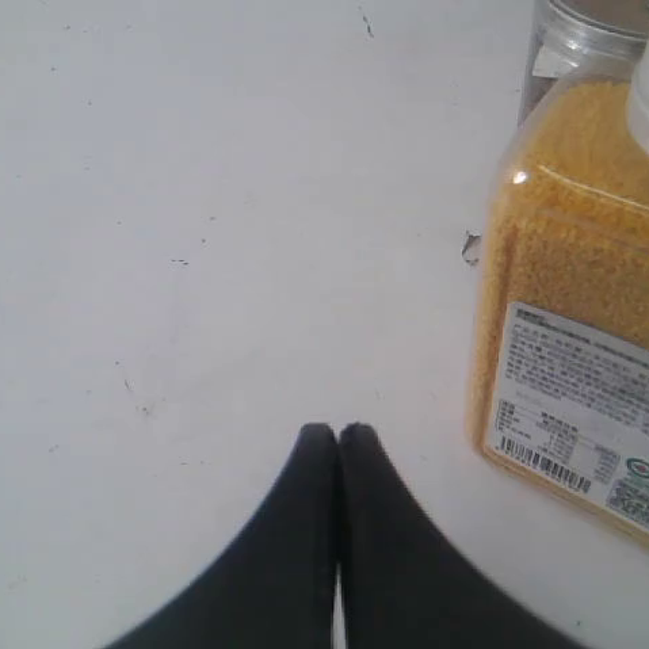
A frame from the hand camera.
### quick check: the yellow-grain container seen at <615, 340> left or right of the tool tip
right

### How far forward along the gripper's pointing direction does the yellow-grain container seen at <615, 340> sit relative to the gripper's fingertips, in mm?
37 mm

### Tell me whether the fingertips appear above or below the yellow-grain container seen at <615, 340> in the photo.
below

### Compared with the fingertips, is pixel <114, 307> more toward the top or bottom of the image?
top

